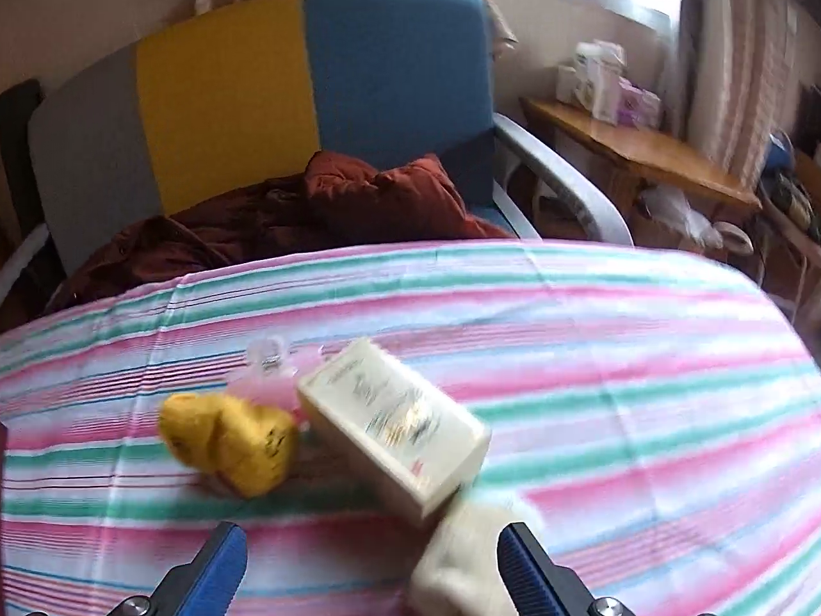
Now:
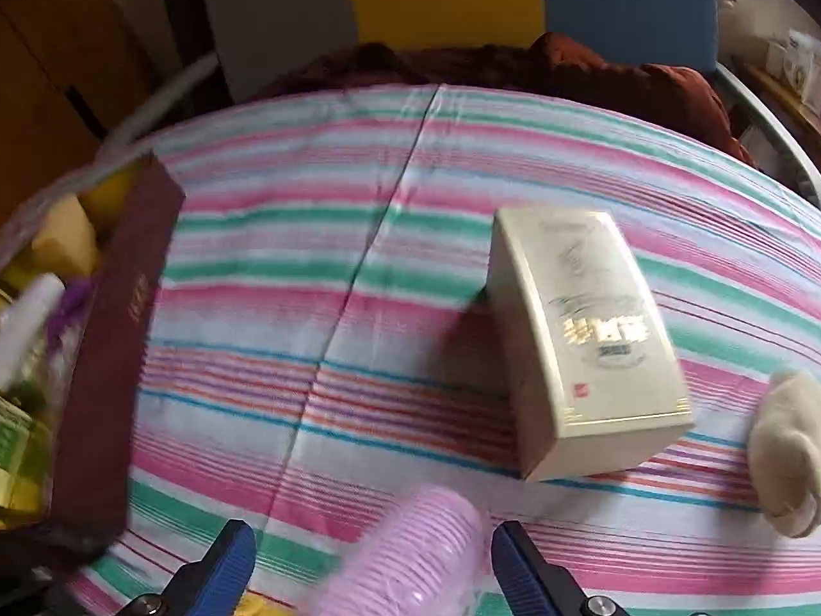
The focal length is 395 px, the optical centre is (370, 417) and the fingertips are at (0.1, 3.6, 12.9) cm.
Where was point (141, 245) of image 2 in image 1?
out of view
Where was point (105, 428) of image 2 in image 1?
out of view
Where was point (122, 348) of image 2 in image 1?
out of view
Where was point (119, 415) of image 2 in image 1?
out of view
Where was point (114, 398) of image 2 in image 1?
out of view
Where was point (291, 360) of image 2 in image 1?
[88, 583]
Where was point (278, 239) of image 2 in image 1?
[68, 478]
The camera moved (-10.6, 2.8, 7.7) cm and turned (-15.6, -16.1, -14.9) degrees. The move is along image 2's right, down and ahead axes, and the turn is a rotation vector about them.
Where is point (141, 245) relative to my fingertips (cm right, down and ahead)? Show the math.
In image 1: out of view, so can't triangulate
Depth ≈ 20.5 cm
Right of the camera ≈ -14.7 cm
Down from the camera ≈ -11.1 cm
From the fingertips = (right, down, depth) - fingertips = (-14.7, -11.1, 20.5) - (0.1, 3.6, 12.9) = (-14.8, -14.7, 7.6) cm
Between the fingers? no
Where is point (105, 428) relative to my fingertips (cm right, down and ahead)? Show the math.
In image 1: out of view, so can't triangulate
Depth ≈ 16.3 cm
Right of the camera ≈ -13.1 cm
Down from the camera ≈ 0.5 cm
From the fingertips = (right, down, depth) - fingertips = (-13.1, 0.5, 16.3) - (0.1, 3.6, 12.9) = (-13.2, -3.1, 3.4) cm
Between the fingers? no
